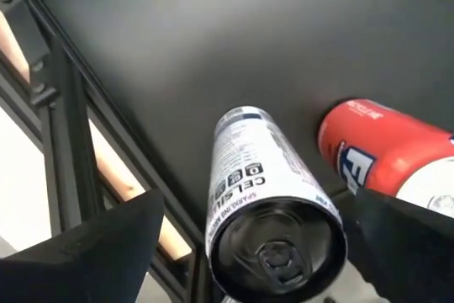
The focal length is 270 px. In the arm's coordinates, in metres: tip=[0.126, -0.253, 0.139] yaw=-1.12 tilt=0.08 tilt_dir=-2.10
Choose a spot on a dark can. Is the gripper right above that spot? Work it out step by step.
Dark can: at (269, 214)
Where the gripper would land: (258, 202)
Gap right in the image ≈ 0.001 m
Gap up in the image ≈ 0.005 m, ignoring height (the point only appears below the landing spot because of the viewpoint)
Image right, in the arm's axes = (cos(yaw), sin(yaw)) = (cos(-1.12), sin(-1.12)) = (0.436, -0.900)
Image up, in the arm's axes = (-sin(yaw), cos(yaw)) = (0.900, 0.436)
Move = gap right * image right + gap up * image up = 0.001 * (0.436, -0.900) + 0.005 * (0.900, 0.436) = (0.005, 0.001) m
Target = tip + move = (0.126, -0.253) + (0.005, 0.001) = (0.131, -0.252) m
Distance to move = sqrt(0.005^2 + 0.001^2) = 0.005 m
Lined up (within 0.02 m)? 0.005 < 0.02, so yes
